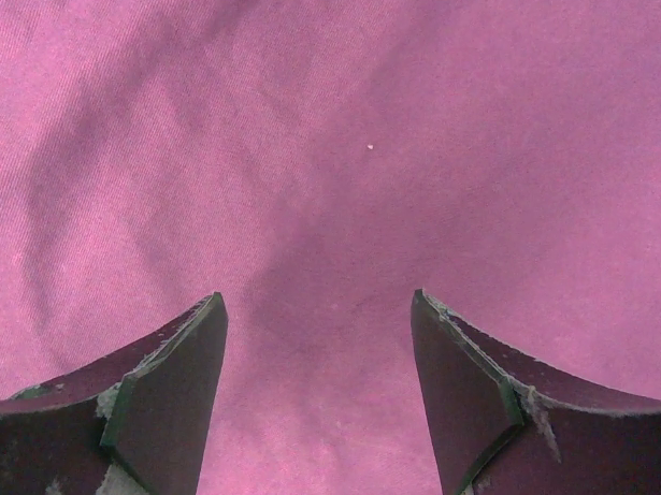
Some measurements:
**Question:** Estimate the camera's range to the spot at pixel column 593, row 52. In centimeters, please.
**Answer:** 18.5 centimeters.

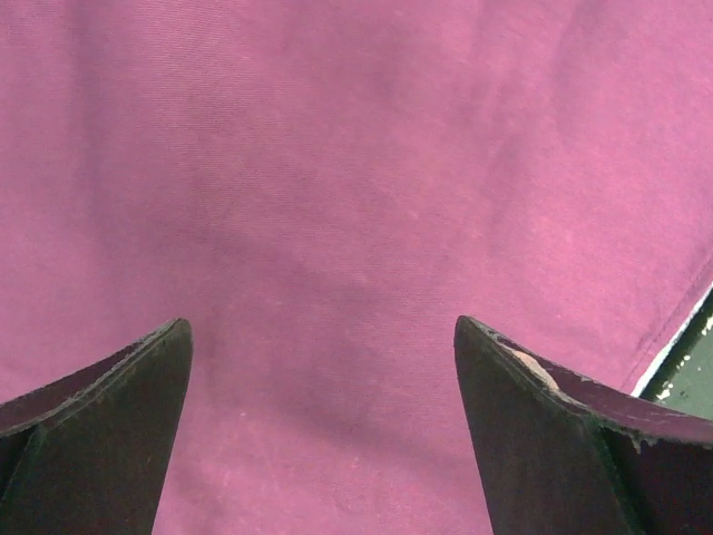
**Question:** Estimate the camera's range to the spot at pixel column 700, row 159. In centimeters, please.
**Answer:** 19.3 centimeters.

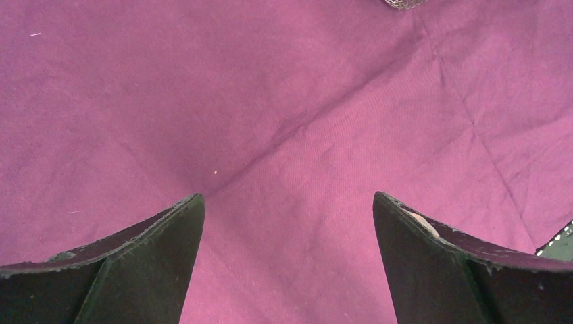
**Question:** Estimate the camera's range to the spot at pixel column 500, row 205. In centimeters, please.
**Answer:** 34.8 centimeters.

